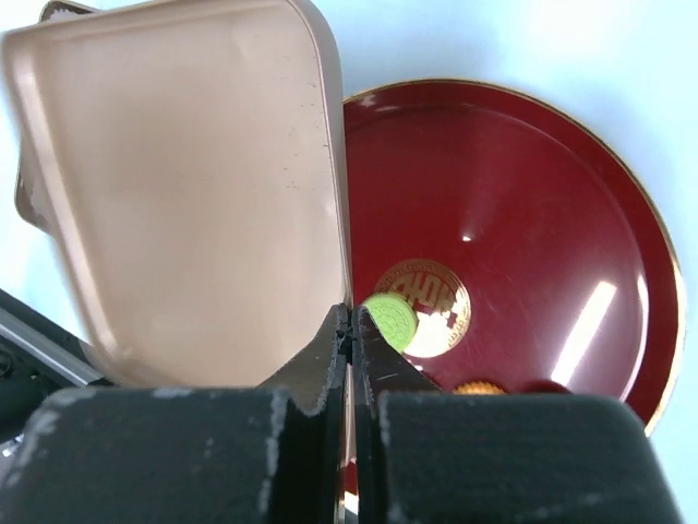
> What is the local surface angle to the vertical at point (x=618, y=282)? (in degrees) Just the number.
89
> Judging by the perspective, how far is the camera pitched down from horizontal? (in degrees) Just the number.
67
